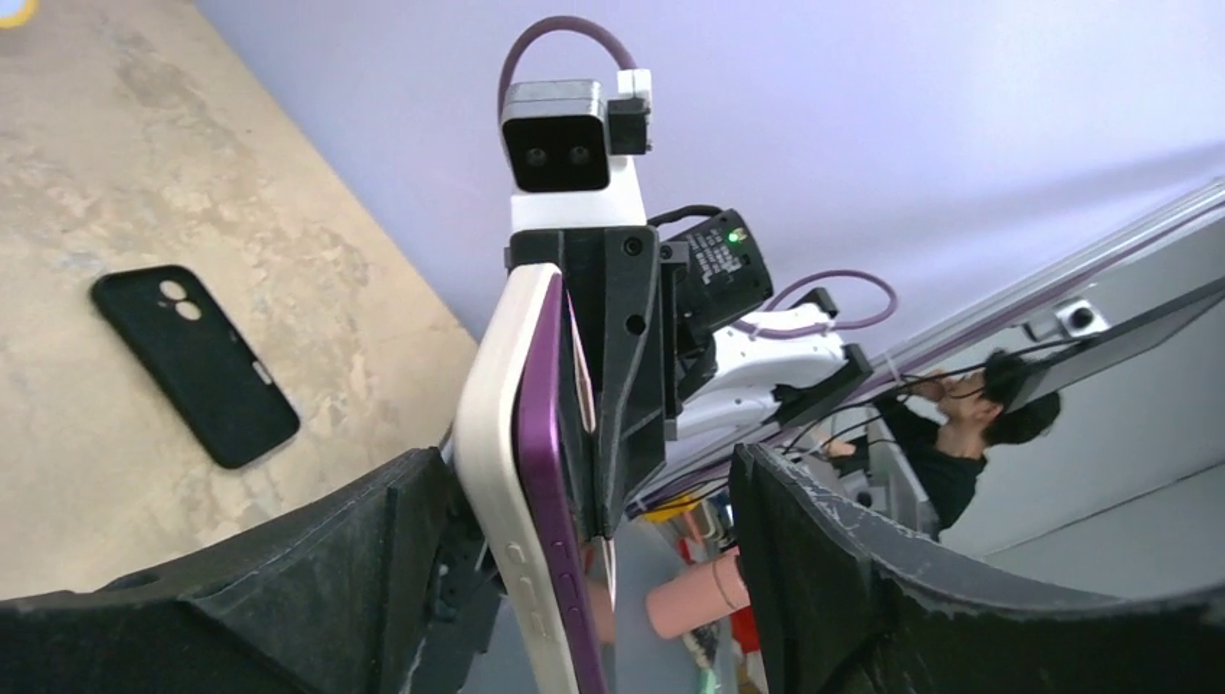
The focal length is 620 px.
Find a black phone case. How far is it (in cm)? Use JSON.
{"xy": [197, 365], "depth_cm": 42.8}
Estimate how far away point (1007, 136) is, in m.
0.681
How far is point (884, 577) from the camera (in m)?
0.070
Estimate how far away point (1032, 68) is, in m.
0.650
